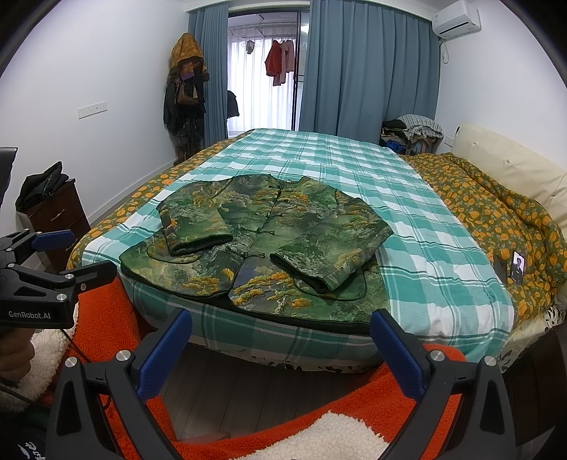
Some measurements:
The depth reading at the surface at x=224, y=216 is 0.53 m.
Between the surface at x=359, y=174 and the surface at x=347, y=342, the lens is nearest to the surface at x=347, y=342.
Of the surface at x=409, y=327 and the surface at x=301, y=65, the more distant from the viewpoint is the surface at x=301, y=65.
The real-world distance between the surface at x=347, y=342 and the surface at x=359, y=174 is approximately 0.92 m.
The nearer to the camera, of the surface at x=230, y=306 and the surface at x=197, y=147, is the surface at x=230, y=306.
